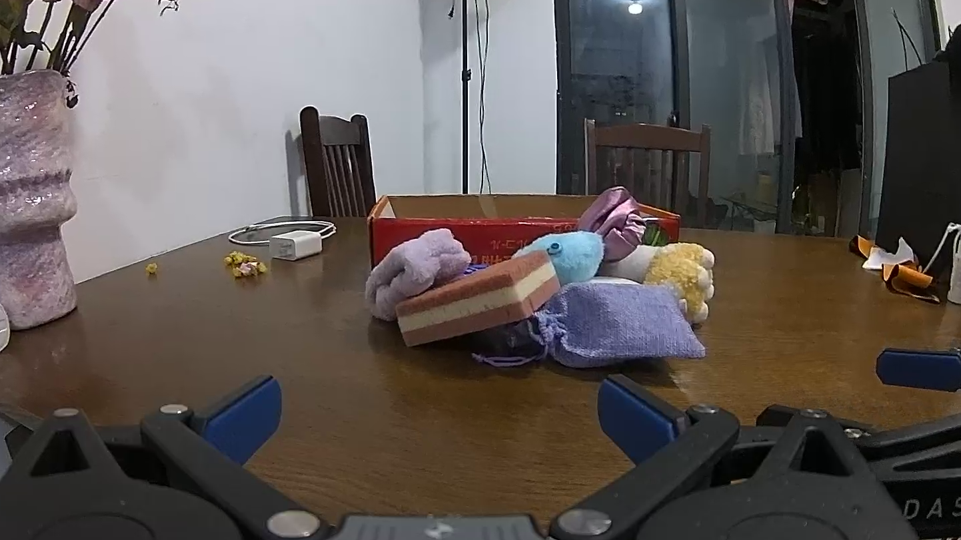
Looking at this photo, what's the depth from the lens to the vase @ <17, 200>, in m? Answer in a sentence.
The vase @ <17, 200> has a depth from the camera of 0.322 m.
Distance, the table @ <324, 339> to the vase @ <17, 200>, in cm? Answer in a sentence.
distance from the table @ <324, 339> to the vase @ <17, 200> is roughly 31.1 cm
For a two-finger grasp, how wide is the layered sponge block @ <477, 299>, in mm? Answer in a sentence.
Edge to edge, the layered sponge block @ <477, 299> spans 36 mm.
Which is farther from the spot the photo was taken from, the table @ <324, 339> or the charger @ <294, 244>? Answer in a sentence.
Checking the table @ <324, 339> against the charger @ <294, 244>, the farther from the camera turns out to be the charger.
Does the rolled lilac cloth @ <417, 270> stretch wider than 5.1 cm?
No.
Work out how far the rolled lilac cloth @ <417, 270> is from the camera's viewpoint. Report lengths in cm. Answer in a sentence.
The z-distance from the camera to the rolled lilac cloth @ <417, 270> is 34.0 cm.
